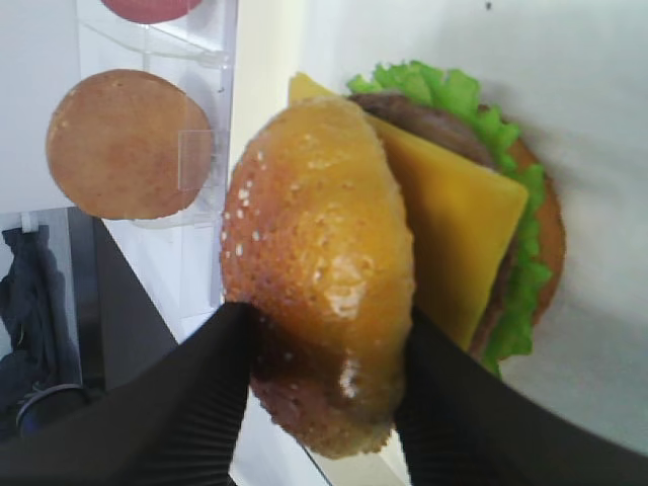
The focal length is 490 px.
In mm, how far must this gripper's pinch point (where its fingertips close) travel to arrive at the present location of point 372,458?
136

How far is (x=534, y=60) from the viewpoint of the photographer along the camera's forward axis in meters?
0.14

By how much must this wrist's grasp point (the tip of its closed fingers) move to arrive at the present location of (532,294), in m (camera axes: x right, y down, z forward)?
(0.054, -0.008, 0.007)

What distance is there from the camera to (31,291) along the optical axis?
1175 mm

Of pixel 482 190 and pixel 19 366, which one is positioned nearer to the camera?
pixel 482 190

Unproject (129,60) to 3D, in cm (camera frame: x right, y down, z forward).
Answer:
(-19.1, -16.2, 48.2)

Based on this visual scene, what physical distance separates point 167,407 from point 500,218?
0.247 ft

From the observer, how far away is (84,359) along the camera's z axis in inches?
34.49

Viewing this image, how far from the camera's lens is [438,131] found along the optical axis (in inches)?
4.86

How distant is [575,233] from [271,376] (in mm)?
93

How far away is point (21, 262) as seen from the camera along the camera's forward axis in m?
1.22

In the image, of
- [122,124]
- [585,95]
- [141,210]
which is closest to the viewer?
[585,95]

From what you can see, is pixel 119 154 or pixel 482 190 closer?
pixel 482 190

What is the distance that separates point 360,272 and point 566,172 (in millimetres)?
82

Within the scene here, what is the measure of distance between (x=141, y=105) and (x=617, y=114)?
25.1 centimetres

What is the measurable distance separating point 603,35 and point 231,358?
0.12 m

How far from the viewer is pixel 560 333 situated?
0.490 feet

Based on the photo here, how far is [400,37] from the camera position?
0.18 meters

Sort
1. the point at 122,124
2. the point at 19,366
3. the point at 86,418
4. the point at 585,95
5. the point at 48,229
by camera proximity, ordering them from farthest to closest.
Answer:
the point at 19,366 → the point at 48,229 → the point at 122,124 → the point at 585,95 → the point at 86,418

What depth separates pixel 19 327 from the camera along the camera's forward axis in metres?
1.34

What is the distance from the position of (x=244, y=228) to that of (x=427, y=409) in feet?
0.19

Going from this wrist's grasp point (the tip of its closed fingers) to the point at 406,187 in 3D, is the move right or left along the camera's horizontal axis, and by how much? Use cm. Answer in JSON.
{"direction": "right", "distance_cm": 2.0}

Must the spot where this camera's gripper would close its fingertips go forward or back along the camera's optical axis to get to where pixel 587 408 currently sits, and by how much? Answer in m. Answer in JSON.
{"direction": "forward", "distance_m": 0.024}

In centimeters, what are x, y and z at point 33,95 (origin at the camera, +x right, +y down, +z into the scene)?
(-38.5, -17.4, 65.7)

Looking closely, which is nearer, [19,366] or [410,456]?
[410,456]

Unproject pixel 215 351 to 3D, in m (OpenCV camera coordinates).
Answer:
(-0.021, 0.023, 0.092)

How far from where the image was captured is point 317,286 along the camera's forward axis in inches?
3.71
